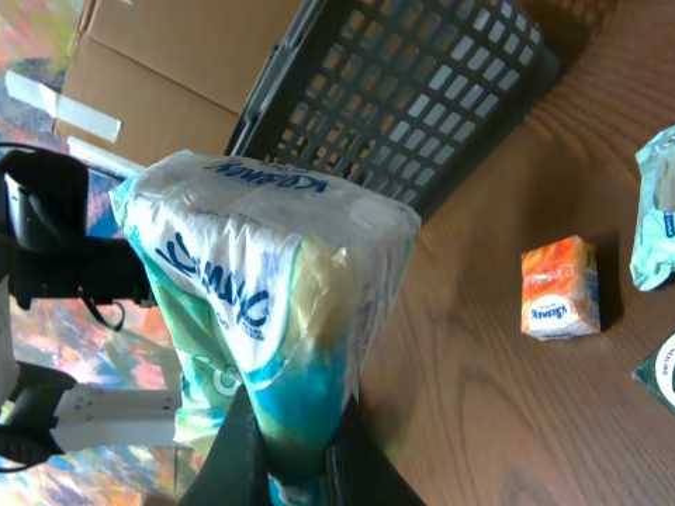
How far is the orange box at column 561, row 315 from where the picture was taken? 0.337 m.
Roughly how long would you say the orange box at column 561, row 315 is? 0.077 m.
